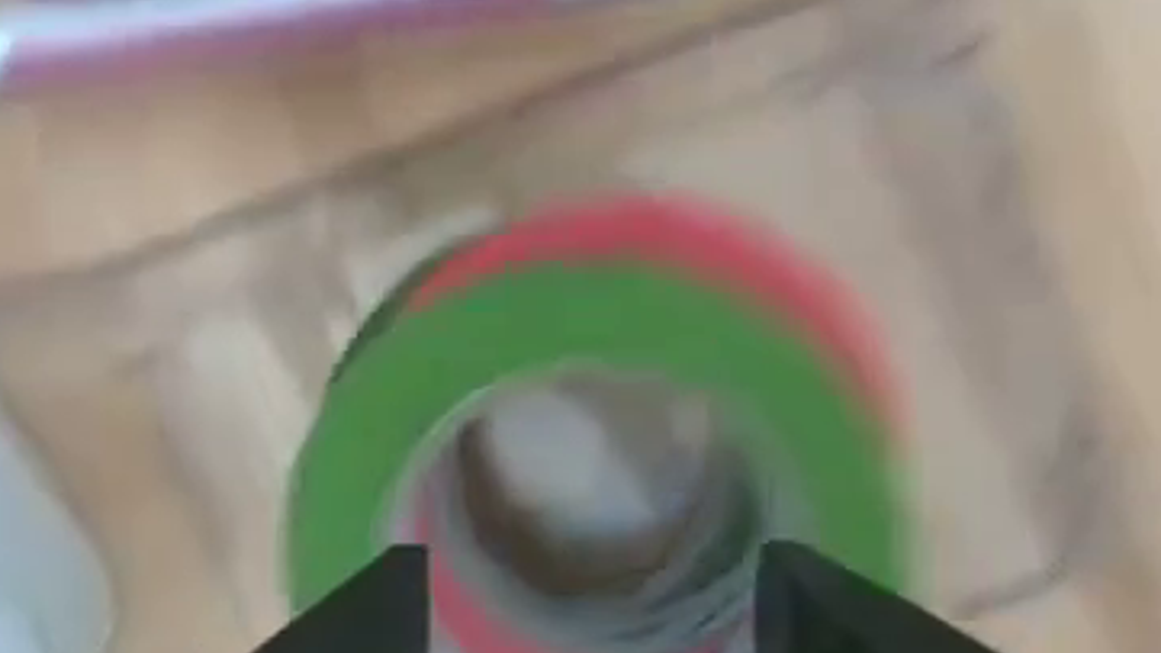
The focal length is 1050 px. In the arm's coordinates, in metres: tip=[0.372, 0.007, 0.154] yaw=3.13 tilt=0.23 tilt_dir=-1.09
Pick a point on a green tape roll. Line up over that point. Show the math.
Green tape roll: at (551, 320)
Where the gripper would land: (614, 384)
Gap right in the image ≈ -0.011 m
Gap up in the image ≈ 0.022 m
Image right, in the arm's axes = (cos(yaw), sin(yaw)) = (cos(3.13), sin(3.13)) = (-1.000, 0.012)
Image up, in the arm's axes = (-sin(yaw), cos(yaw)) = (-0.012, -1.000)
Move = gap right · image right + gap up · image up = -0.011 · (-1.000, 0.012) + 0.022 · (-0.012, -1.000) = (0.011, -0.022) m
New position = tip + move = (0.372, 0.007) + (0.011, -0.022) = (0.383, -0.015) m
Length of the move = √(0.011² + (-0.022)²) = 0.025 m
Already lined up (within 0.02 m)? 0.025 ≥ 0.02, so no
